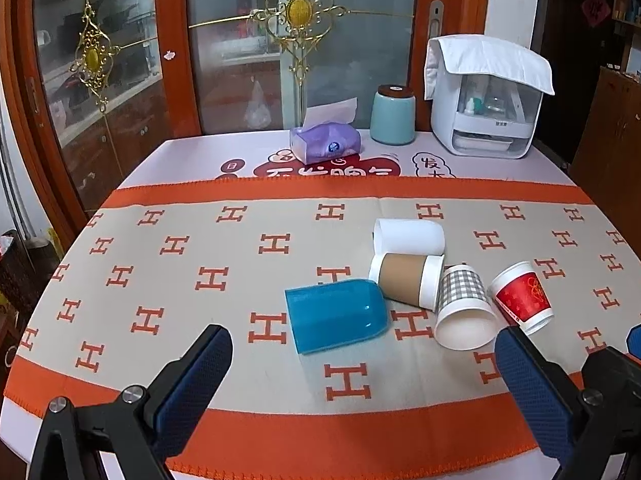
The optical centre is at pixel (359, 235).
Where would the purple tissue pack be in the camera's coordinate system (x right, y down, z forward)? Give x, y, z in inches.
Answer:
(-2.9, -8.1, 25.0)
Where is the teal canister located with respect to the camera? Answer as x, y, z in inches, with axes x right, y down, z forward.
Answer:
(3.1, -11.5, 27.0)
